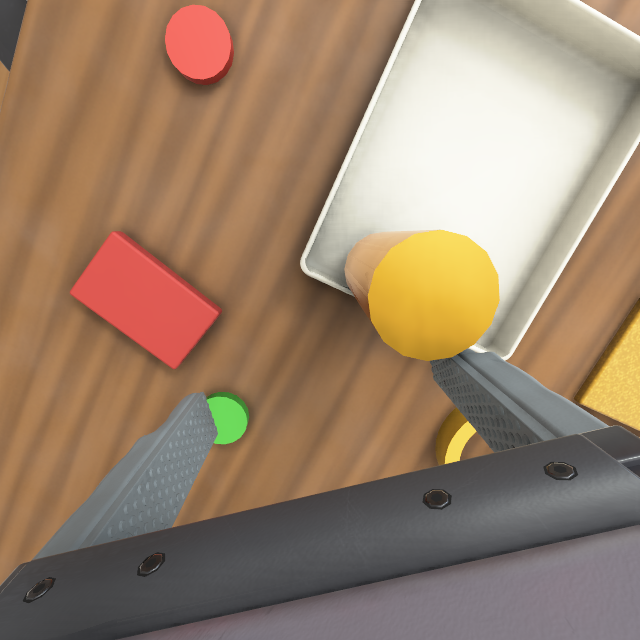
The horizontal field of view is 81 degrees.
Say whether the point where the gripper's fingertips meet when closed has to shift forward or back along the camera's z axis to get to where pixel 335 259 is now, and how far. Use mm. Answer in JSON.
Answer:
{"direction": "forward", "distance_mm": 52}

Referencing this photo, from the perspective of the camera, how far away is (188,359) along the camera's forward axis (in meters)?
0.25

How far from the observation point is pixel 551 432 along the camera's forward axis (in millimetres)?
88

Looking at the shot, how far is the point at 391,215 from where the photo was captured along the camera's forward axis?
23.0cm

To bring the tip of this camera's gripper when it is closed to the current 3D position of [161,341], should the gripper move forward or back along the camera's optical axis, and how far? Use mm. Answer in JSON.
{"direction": "forward", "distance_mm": 54}

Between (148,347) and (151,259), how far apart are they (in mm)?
56

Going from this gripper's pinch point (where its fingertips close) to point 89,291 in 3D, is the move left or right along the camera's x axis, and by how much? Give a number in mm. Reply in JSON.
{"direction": "left", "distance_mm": 142}

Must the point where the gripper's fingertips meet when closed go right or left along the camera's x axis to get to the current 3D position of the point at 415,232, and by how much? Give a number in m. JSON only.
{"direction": "right", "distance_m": 0.036}

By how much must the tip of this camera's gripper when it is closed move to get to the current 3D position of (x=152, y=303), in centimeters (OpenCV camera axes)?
(-10.4, -4.3, 4.9)

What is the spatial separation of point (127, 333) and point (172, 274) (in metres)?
0.05

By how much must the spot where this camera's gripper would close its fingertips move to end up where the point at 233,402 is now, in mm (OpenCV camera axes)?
(-58, 23, 69)

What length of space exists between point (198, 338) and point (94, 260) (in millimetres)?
77

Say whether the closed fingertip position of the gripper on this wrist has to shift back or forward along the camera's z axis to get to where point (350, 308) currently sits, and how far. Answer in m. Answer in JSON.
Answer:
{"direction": "forward", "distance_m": 0.064}

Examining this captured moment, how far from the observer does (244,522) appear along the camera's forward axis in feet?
0.23

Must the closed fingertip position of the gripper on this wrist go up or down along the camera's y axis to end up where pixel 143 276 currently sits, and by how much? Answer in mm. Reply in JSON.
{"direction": "up", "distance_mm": 59}

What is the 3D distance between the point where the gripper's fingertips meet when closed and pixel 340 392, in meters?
0.08

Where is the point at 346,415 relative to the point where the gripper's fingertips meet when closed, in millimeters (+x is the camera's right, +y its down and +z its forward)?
(19, 35, 81)

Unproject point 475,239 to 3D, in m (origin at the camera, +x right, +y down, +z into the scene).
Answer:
(0.098, -0.051, 0.234)

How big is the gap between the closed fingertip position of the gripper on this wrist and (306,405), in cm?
8.4

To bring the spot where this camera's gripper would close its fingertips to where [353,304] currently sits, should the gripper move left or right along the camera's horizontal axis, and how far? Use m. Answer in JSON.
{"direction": "right", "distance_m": 0.023}
